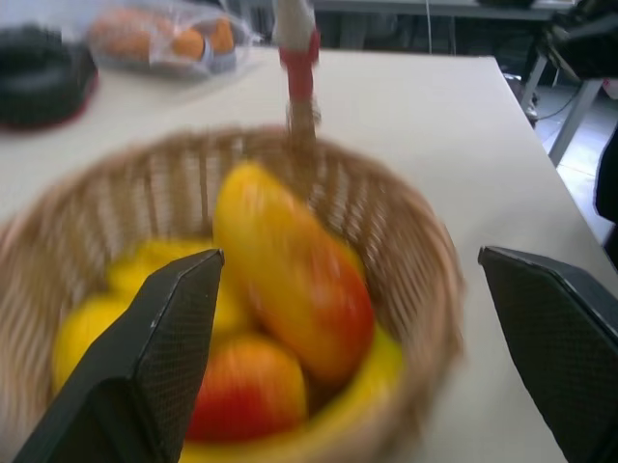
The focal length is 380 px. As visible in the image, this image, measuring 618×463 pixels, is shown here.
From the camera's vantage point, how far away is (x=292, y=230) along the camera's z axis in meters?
0.184

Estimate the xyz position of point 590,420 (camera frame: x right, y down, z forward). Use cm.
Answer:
(4.8, 3.2, 6.4)

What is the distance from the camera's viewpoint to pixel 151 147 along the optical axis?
0.750 ft

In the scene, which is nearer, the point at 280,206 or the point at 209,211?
the point at 280,206

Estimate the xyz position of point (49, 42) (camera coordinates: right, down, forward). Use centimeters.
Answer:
(-32.4, -24.0, 47.3)

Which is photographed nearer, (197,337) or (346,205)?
(197,337)

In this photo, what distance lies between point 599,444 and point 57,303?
216mm

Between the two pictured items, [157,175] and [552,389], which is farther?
[157,175]

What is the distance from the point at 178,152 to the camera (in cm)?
23.6

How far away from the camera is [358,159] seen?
208 millimetres

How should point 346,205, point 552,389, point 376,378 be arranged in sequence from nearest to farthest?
point 552,389
point 376,378
point 346,205

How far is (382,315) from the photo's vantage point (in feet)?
0.675

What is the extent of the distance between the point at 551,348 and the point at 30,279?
0.209 meters

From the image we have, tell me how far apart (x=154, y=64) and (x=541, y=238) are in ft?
1.659

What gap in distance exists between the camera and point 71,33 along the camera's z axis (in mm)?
531

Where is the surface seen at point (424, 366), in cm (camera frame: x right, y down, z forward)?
(3.7, 4.2, 11.9)

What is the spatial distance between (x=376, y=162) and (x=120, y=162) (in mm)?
148

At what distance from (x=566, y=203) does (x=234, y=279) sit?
0.327 m

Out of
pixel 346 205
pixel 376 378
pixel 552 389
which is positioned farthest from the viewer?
pixel 346 205

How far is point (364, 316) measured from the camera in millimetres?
177

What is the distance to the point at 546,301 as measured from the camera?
0.242ft

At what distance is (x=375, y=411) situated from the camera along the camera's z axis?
0.362 ft

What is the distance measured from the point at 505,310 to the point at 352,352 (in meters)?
0.092
